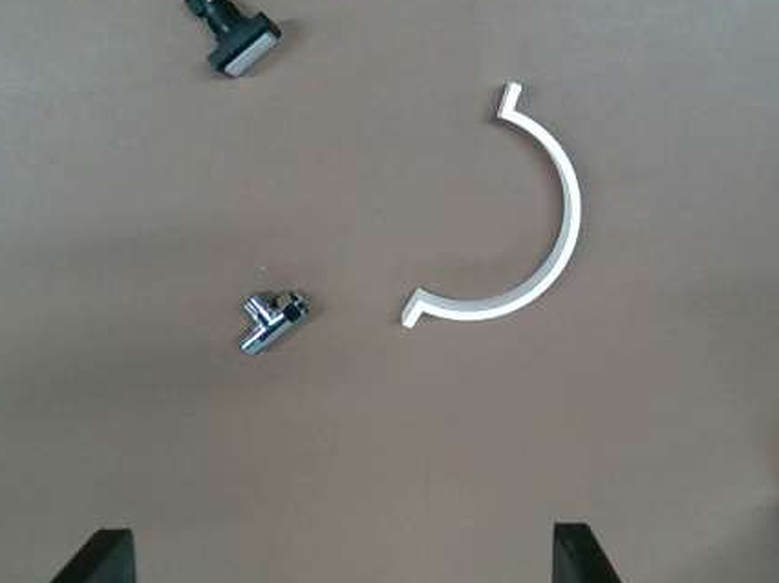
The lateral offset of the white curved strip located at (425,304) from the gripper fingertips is 0.035 meters to the right.
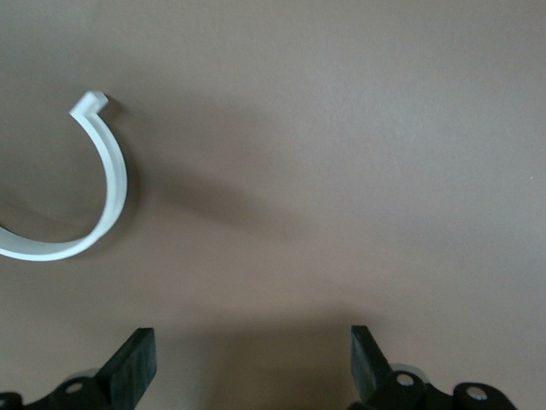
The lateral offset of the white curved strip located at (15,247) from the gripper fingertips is 0.234 meters to the left.
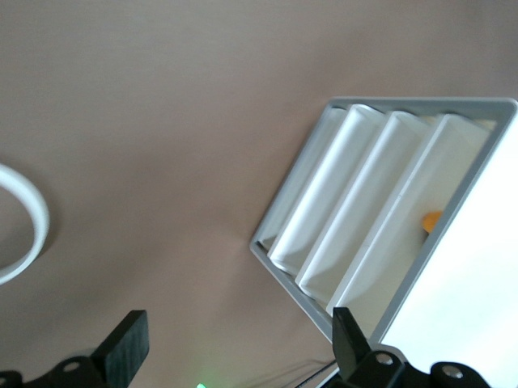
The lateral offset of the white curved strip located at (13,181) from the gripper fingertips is 0.281 meters to the left.
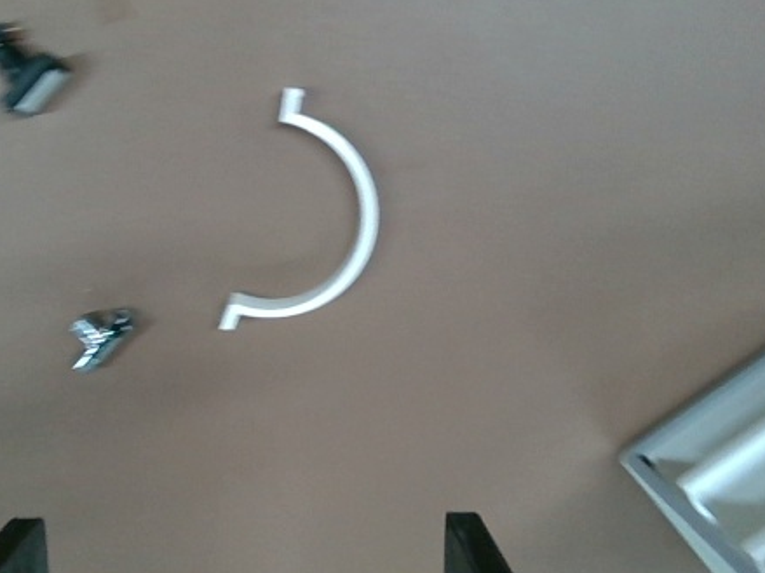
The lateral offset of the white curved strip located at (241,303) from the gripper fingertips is 0.030 meters to the left.
